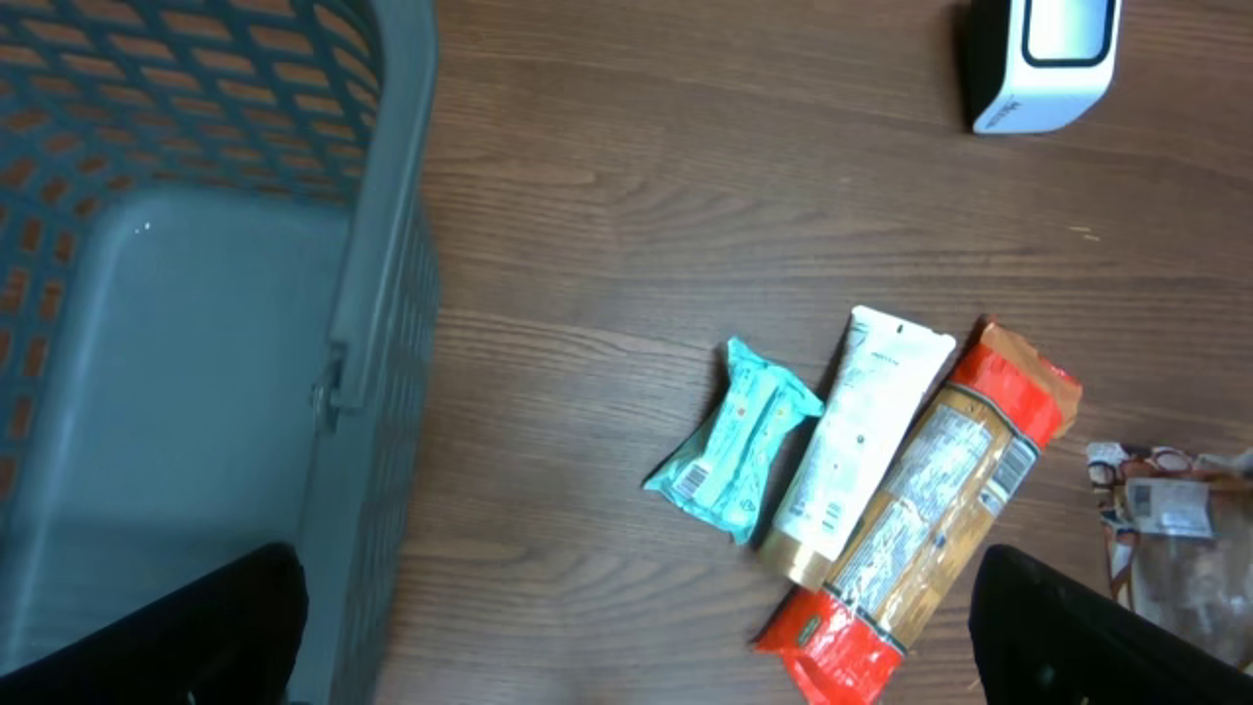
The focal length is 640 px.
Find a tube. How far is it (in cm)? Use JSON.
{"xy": [897, 351], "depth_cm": 46.6}
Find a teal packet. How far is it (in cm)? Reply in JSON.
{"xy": [711, 478], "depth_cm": 43.8}
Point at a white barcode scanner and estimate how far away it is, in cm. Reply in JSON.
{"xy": [1042, 42], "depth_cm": 46.4}
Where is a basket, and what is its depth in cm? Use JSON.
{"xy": [220, 286], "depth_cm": 43.7}
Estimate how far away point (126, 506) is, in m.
0.41
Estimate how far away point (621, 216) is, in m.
0.49
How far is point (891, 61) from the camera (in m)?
0.53
